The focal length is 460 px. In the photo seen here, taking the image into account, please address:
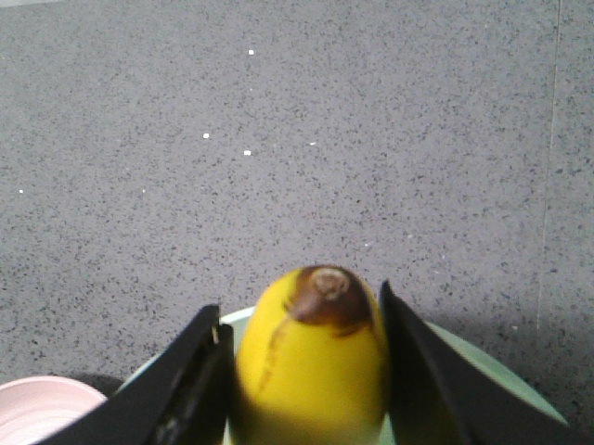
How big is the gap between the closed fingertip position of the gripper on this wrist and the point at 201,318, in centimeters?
2.8

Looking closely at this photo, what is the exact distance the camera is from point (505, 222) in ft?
0.880

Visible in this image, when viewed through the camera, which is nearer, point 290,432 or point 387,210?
point 290,432

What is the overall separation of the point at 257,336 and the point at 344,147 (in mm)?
254

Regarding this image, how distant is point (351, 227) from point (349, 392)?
21.3 cm

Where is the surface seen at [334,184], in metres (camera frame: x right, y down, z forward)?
(0.028, -0.019, 0.317)

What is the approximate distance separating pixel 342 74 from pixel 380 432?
316 millimetres

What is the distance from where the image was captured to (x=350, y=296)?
0.292ft

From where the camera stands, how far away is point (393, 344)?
9.9 cm

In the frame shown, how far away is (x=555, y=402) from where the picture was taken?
217 mm

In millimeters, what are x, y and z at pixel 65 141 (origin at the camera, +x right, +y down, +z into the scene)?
(-213, -66, 430)

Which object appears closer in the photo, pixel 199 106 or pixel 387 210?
pixel 387 210

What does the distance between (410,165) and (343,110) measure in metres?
0.074

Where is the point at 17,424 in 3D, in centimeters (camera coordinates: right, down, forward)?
(-17.1, 13.1, 28.4)

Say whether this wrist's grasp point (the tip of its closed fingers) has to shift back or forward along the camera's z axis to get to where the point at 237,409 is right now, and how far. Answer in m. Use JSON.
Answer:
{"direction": "back", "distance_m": 0.022}

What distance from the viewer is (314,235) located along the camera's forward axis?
30.2cm

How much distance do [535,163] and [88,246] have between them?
12.60 inches

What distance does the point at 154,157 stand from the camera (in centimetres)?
38.5

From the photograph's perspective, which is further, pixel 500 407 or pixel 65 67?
pixel 65 67

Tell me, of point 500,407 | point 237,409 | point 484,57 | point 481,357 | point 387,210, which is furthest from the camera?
point 484,57

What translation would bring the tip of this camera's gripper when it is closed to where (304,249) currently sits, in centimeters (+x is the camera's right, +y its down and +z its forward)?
(0.4, -0.7, 18.2)

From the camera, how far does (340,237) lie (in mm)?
295

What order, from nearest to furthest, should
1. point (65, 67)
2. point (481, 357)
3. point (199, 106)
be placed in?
1. point (481, 357)
2. point (199, 106)
3. point (65, 67)

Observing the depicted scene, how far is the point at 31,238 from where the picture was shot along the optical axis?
1.243 ft

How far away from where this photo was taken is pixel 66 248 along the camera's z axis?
0.362 metres

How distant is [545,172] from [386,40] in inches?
6.64

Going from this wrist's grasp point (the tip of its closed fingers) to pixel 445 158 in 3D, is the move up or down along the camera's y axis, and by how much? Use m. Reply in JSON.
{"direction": "up", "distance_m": 0.067}
